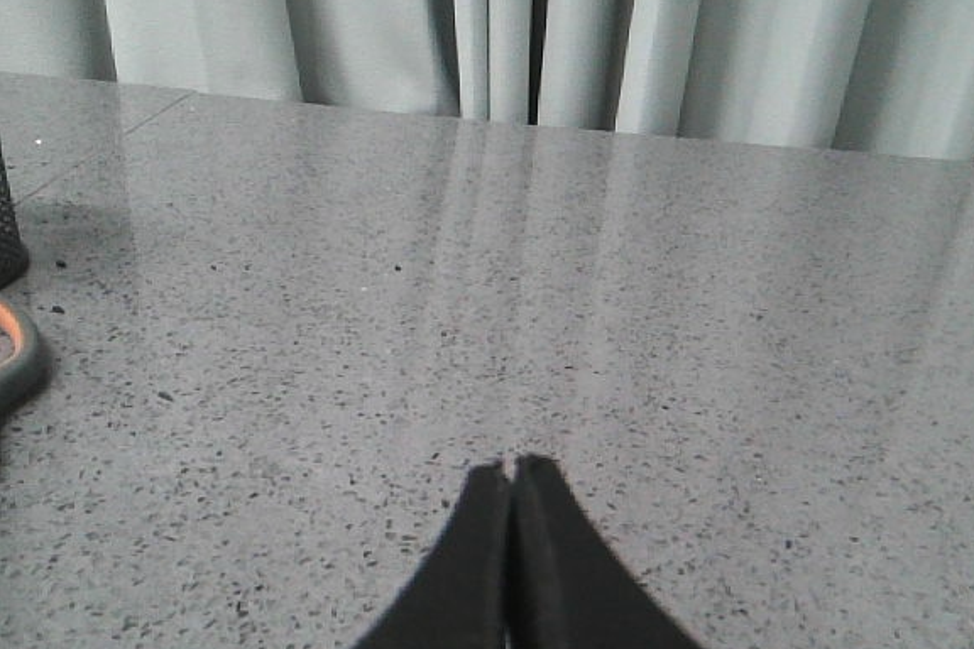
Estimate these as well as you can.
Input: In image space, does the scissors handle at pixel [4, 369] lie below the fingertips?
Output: No.
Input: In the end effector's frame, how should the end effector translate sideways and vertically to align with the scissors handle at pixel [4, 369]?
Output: Left 6.0 inches / down 1.5 inches.
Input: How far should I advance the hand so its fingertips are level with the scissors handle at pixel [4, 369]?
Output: ~5.2 inches.
